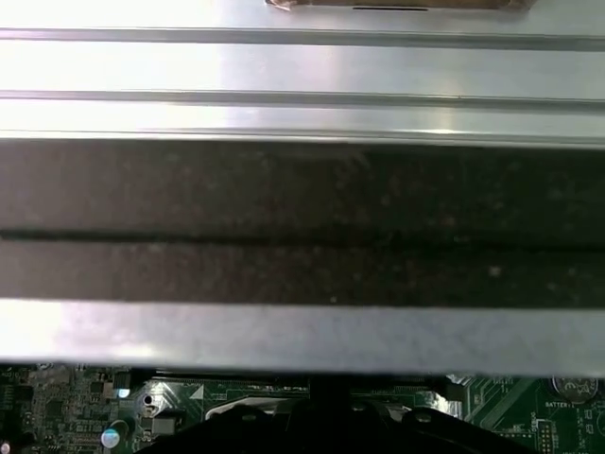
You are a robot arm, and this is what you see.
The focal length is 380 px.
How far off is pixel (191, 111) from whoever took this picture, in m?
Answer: That's 0.216 m.
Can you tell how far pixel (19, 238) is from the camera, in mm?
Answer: It's roughly 31 mm from the lens.
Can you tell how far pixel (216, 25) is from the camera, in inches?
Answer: Approximately 8.7 in.
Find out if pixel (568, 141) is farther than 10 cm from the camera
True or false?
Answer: true
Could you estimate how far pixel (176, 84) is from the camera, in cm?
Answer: Estimated at 21.7 cm.
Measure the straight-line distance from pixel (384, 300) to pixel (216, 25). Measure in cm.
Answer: I'd say 23.7 cm.
